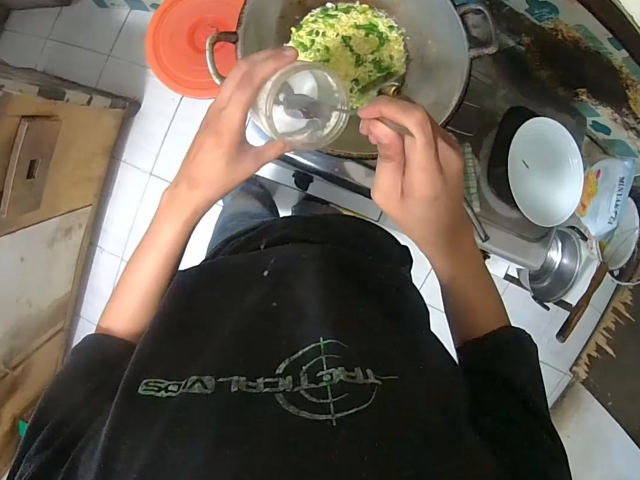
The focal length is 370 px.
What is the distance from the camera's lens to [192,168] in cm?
30.7

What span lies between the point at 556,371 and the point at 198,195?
2025 mm

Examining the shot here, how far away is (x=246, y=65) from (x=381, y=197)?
0.154m

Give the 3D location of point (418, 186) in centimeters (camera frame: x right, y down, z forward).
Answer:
(6.2, -3.3, 22.2)

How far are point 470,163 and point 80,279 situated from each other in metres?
1.416

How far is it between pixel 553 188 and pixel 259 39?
2.084 ft

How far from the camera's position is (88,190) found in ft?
3.448

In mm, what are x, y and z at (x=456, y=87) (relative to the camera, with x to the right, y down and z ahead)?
(229, -246, 531)

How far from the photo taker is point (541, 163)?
2.111ft

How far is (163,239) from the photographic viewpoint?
0.327 metres

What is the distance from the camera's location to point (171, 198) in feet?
1.056

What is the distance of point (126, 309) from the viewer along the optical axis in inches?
13.02

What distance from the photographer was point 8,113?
527 mm

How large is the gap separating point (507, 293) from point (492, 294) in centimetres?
157.2

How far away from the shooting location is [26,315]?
2.926 feet

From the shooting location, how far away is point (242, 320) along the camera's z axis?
0.302 m

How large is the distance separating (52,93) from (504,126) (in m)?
1.044

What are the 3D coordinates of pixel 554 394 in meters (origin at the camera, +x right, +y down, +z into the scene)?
(1.305, 0.800, 1.547)
